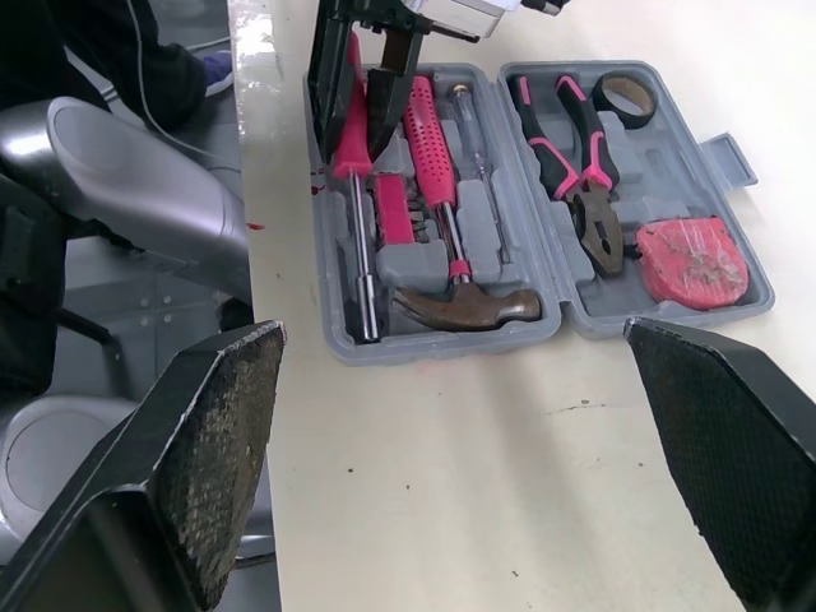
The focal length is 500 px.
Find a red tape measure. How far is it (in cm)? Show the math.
Position in the image: (695, 262)
Endpoints: (642, 275), (740, 251)
Size in the image = √((740 - 642)² + (275 - 251)²) = 101 px
True size ≈ 5.8 cm
Depth = focal length · true size / size in the image = 500 · 5.8 / 101 = 28.7 cm
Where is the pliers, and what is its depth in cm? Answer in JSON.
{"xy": [597, 227], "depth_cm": 27.9}
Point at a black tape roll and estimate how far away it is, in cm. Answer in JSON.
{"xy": [625, 96], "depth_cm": 32.8}
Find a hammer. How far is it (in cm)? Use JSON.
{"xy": [466, 307], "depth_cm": 25.0}
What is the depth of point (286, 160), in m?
0.302
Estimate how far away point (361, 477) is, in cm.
22.6
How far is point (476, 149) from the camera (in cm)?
30.1
